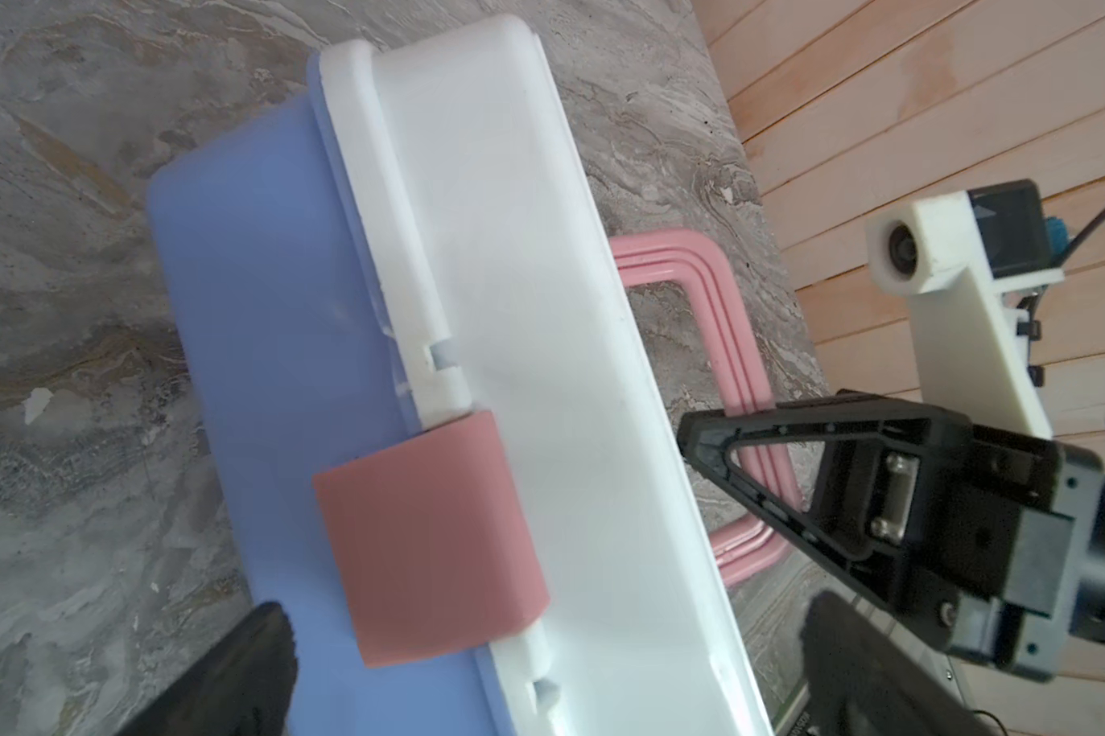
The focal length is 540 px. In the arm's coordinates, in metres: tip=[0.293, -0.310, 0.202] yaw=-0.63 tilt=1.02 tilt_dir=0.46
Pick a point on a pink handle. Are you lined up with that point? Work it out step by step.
Pink handle: pixel (682, 256)
Where the gripper would land, going straight down: (480, 619)
Error right in the image ≈ 0.088 m
Error up in the image ≈ 0.109 m
Image right, in the arm's axes = (cos(yaw), sin(yaw)) = (cos(-0.63), sin(-0.63)) = (0.808, -0.589)
Image up, in the arm's axes = (-sin(yaw), cos(yaw)) = (0.589, 0.808)
Move = error right × image right + error up × image up = 0.088 × (0.808, -0.589) + 0.109 × (0.589, 0.808) = (0.135, 0.036) m
Target = tip + move = (0.293, -0.310) + (0.135, 0.036) = (0.428, -0.274) m
Distance to move = √(0.135² + 0.036²) = 0.140 m
Lined up (within 0.02 m)? 0.140 ≥ 0.02, so no
